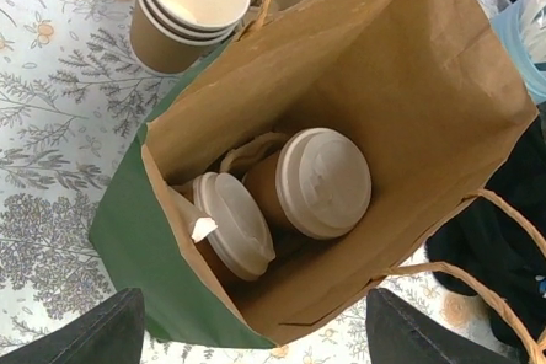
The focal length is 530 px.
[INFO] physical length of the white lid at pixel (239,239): 9 cm
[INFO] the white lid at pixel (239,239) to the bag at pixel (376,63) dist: 16 cm
